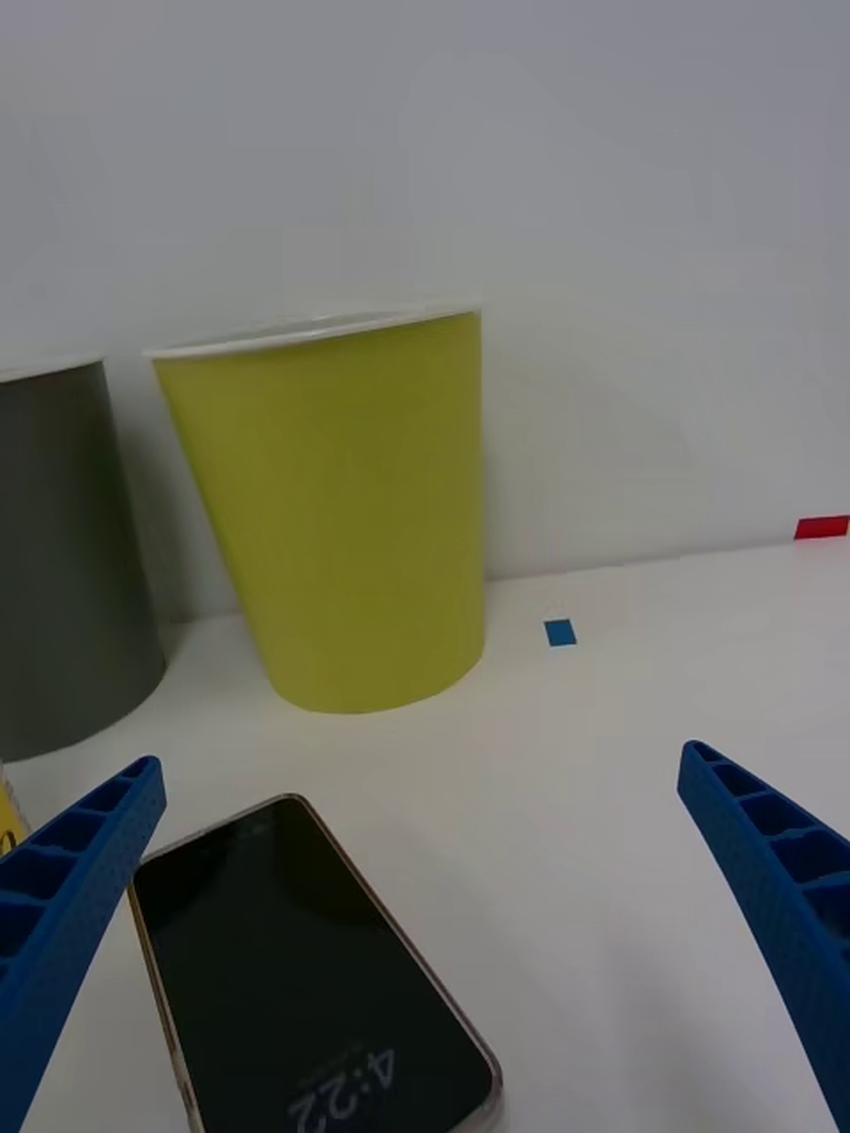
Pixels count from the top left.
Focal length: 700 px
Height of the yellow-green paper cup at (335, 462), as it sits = 0.226 m.
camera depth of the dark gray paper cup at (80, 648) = 0.431 m.
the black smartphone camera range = 0.223 m.
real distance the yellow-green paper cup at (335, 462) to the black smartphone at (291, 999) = 0.238 m.
